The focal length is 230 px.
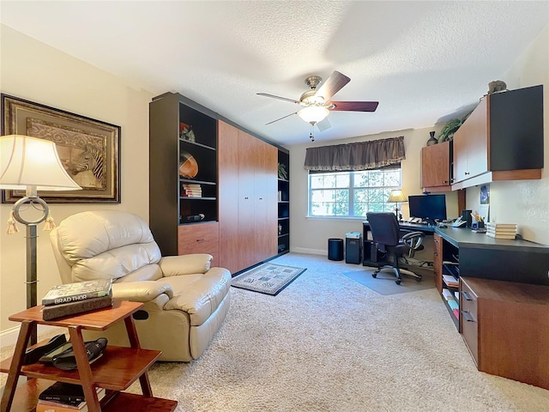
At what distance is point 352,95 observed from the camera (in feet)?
9.04

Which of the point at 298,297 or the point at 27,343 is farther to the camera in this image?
the point at 298,297

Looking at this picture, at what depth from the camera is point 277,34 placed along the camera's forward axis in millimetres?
1734

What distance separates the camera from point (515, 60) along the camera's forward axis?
2.05 m

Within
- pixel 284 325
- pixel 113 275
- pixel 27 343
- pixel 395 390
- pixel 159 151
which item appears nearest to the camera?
pixel 27 343

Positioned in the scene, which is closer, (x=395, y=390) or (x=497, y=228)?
(x=395, y=390)

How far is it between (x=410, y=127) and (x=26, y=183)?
15.6 feet

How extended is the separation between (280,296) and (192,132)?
2378mm

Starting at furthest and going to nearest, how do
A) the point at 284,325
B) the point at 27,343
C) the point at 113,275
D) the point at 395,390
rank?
the point at 284,325
the point at 113,275
the point at 395,390
the point at 27,343

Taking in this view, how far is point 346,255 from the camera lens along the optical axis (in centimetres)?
416

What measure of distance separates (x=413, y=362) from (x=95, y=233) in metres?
2.50

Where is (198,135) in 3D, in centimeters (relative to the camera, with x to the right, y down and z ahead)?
(-109, -102, 325)

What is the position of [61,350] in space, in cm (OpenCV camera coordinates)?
(-109, 74, 116)

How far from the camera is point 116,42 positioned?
184cm

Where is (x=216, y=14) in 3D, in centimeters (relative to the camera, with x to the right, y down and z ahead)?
(-40, -131, 155)

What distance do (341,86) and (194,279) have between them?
2.13 meters

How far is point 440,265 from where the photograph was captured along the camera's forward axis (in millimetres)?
2695

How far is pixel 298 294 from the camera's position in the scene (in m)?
2.76

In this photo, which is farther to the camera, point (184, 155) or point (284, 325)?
point (184, 155)

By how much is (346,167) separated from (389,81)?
219 centimetres

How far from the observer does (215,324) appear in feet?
5.93

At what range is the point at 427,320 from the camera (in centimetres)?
214

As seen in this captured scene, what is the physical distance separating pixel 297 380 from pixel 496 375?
1279 millimetres
